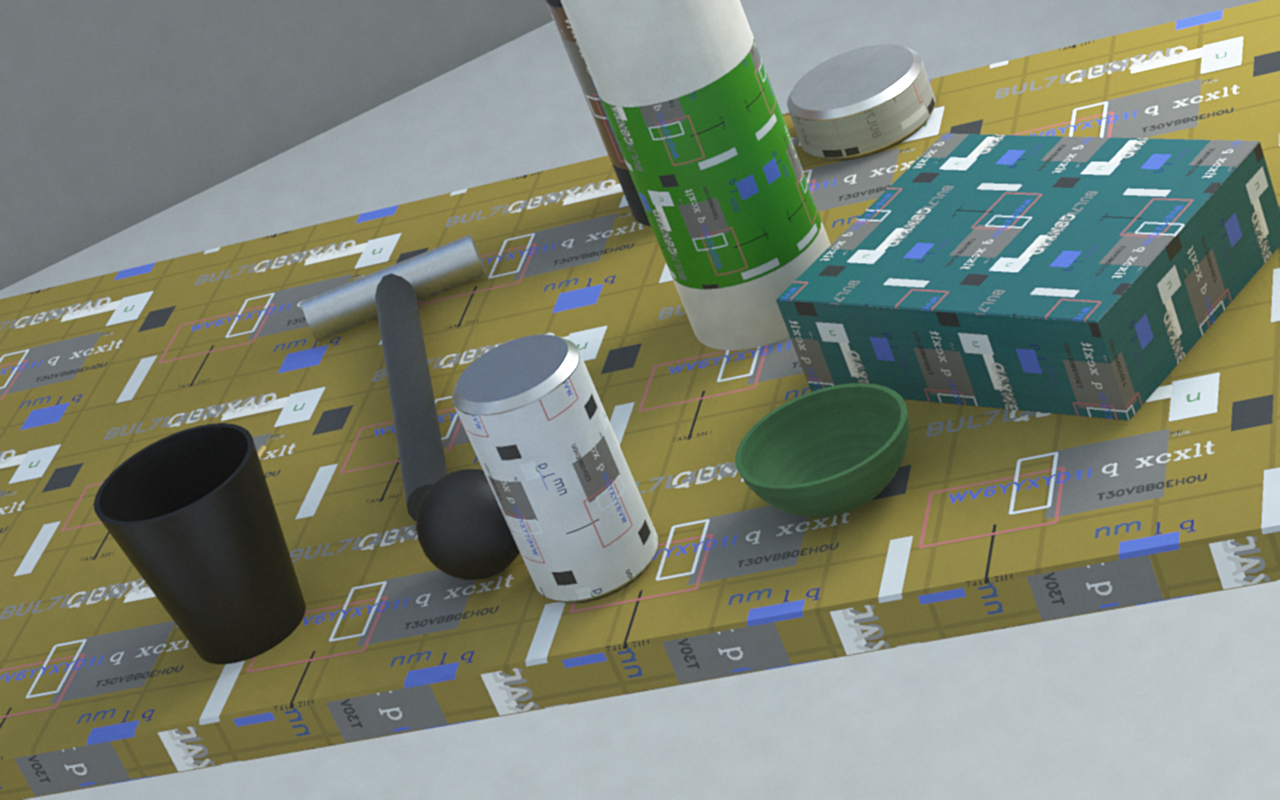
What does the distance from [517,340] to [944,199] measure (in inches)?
10.12

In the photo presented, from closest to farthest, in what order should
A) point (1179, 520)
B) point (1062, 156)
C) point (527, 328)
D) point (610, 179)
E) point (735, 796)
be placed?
1. point (1179, 520)
2. point (1062, 156)
3. point (527, 328)
4. point (610, 179)
5. point (735, 796)

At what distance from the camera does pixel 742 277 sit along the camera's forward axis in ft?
5.622

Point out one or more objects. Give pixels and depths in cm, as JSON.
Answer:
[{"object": "ball", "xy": [465, 527], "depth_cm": 159.4}, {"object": "can", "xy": [861, 102], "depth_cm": 186.9}]

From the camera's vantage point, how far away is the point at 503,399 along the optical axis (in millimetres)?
1518

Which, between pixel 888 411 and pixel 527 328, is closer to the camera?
pixel 888 411

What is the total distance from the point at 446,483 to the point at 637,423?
14.4 centimetres

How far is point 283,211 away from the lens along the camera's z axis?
4024 mm

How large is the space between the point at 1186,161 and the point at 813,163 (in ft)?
1.106

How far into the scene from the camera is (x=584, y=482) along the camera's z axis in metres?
1.541

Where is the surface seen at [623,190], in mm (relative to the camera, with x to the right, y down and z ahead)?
(-10, -126, 1914)

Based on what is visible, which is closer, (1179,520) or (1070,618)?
(1179,520)

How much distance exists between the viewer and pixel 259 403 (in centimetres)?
189.3

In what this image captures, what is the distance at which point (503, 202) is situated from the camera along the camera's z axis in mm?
2014

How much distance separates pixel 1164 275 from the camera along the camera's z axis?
1.553m

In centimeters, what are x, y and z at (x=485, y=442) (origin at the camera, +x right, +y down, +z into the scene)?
(-7.4, 2.0, 153.3)

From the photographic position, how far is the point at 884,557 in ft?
4.972

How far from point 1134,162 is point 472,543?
0.391 metres
